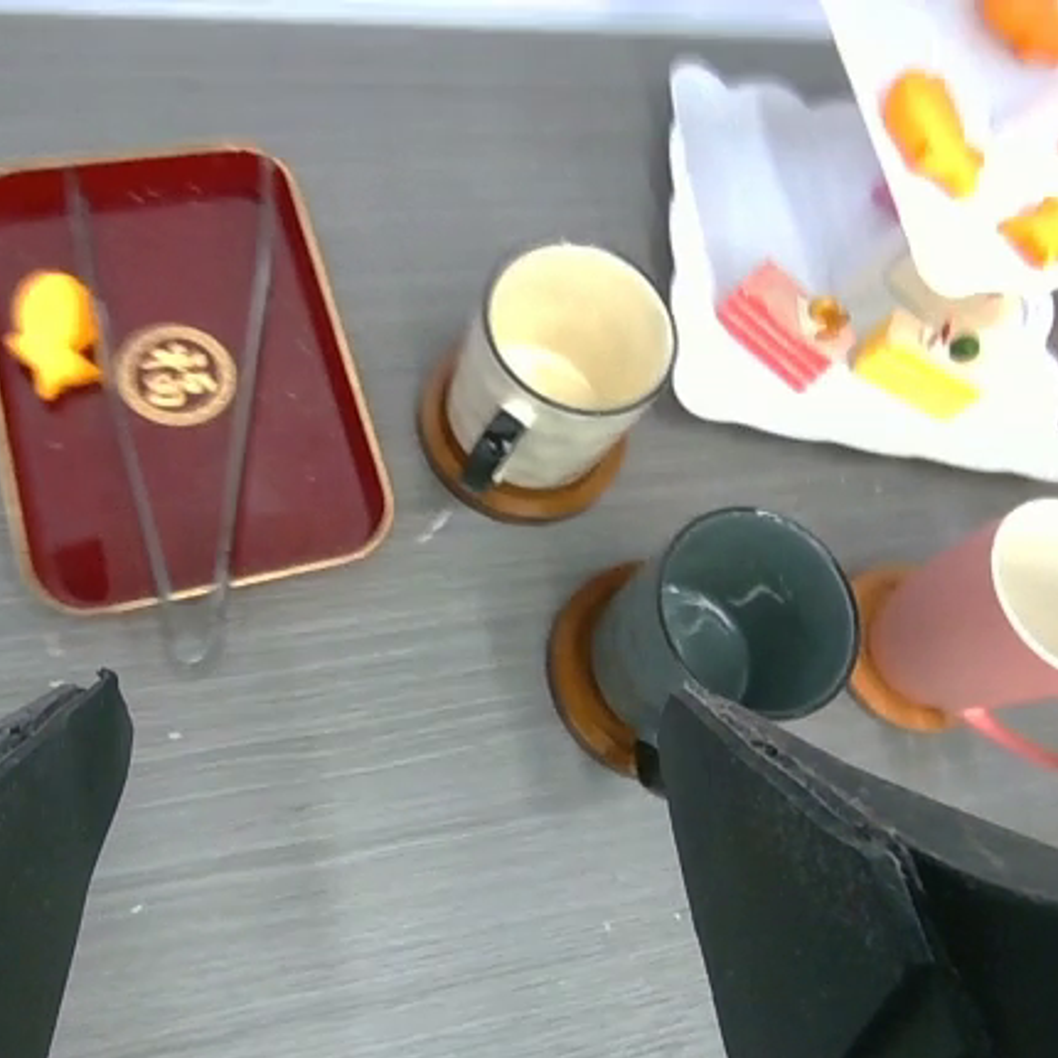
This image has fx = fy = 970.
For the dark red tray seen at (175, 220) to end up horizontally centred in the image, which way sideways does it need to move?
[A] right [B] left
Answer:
A
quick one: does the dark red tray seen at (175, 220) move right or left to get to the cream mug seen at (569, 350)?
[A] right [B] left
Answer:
A
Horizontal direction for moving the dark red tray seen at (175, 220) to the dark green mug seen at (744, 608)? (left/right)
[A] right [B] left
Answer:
A
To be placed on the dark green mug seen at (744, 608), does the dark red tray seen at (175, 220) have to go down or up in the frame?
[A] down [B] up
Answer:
A
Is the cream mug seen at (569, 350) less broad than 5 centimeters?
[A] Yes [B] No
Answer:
B
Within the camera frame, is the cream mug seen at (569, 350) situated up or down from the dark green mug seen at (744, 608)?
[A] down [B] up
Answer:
B
